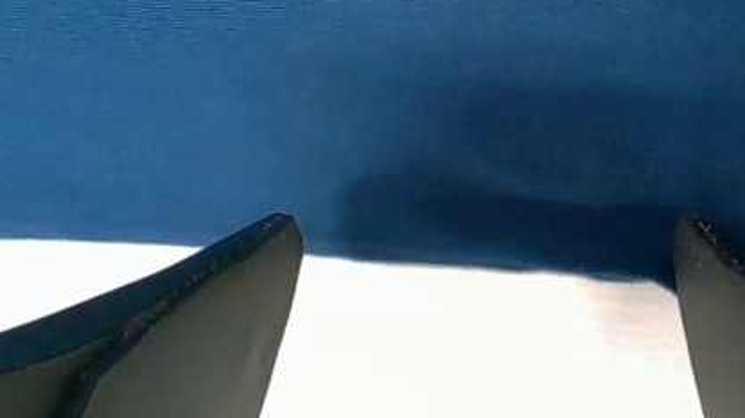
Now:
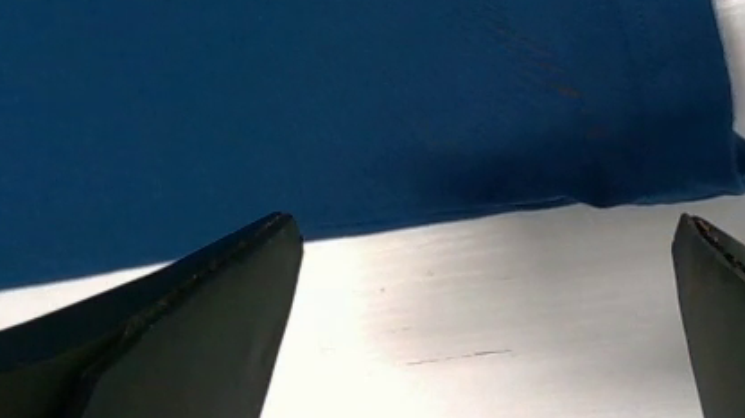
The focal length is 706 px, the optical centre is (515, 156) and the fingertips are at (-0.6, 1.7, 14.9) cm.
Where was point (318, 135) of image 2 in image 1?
[317, 131]
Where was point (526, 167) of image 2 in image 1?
[597, 228]
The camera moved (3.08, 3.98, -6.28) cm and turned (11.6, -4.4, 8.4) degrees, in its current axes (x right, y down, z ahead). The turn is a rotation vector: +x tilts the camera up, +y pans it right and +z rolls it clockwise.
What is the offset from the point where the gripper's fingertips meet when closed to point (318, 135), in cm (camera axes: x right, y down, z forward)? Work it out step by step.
In image 1: (317, 131)
Lens distortion: small
With the camera's turn undone = (317, 131) rotated by (-11.6, 4.4, -8.4) degrees = (380, 299)
Disparity in y = 299 − 135 = 164 px
Pixels from centre = 299 − 156 = 143 px
Depth = (focal length × move down − pixels from centre × move ahead) ÷ disparity = (706 × 3.98 − 143 × (-6.28)) ÷ 164 = (2809.88 − (-898.04)) ÷ 164 = 3707.92 ÷ 164 = 22.6 cm
Right of the camera = (x − centre x) × depth ÷ focal length = (318 − 515) × 22.6 ÷ 706 = -6.3 cm
Down from the camera = (y − centre y) × depth ÷ focal length = (135 − 156) × 22.6 ÷ 706 = -0.7 cm
From the fingertips = (right, down, depth) − fingertips = (-6.3, -0.7, 22.6) − (-0.6, 1.7, 14.9) = (-5.7, -2.4, 7.7) cm
Is that point where the fingertips would close? no
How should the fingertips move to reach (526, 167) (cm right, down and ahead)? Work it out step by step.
In image 1: (597, 228)
Lens distortion: small
With the camera's turn undone = (597, 228) rotated by (-11.6, 4.4, -8.4) degrees = (678, 361)
Disparity in y = 361 − 167 = 194 px
Pixels from centre = 361 − 156 = 205 px
Depth = (focal length × move down − pixels from centre × move ahead) ÷ disparity = (706 × 3.98 − 205 × (-6.28)) ÷ 194 = (2809.88 − (-1287.4)) ÷ 194 = 4097.28 ÷ 194 = 21.1 cm
Right of the camera = (x − centre x) × depth ÷ focal length = (526 − 515) × 21.1 ÷ 706 = 0.3 cm
Down from the camera = (y − centre y) × depth ÷ focal length = (167 − 156) × 21.1 ÷ 706 = 0.3 cm
From the fingertips = (right, down, depth) − fingertips = (0.3, 0.3, 21.1) − (-0.6, 1.7, 14.9) = (0.9, -1.4, 6.2) cm
Is that point where the fingertips would close? no
